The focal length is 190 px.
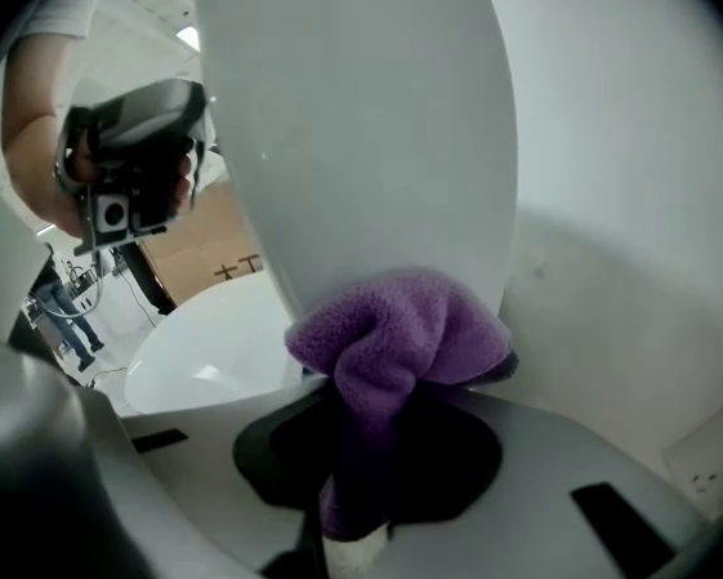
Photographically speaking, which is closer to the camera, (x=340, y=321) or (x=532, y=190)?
(x=340, y=321)

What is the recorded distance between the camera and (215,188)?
34.8 cm

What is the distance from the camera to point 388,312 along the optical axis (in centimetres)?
8.5

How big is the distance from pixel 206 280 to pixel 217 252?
0.10 metres

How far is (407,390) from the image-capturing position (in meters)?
0.08

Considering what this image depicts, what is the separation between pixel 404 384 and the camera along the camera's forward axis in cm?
8.3

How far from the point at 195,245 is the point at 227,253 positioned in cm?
9.6

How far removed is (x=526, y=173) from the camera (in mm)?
156

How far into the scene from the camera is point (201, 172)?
0.32m

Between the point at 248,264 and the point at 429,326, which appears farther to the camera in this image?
the point at 248,264

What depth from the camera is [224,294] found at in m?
0.38

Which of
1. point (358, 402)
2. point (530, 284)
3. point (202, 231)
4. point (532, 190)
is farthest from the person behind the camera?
point (202, 231)

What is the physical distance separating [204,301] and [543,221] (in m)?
0.60

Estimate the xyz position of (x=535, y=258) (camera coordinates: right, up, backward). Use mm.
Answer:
(202, 35, -180)

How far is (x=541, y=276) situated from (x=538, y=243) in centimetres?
3.9

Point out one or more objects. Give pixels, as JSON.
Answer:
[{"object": "purple cloth", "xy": [396, 330]}]

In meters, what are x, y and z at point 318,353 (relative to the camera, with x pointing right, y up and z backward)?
(-0.021, -0.032, -0.093)

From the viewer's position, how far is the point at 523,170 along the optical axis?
15.7 cm
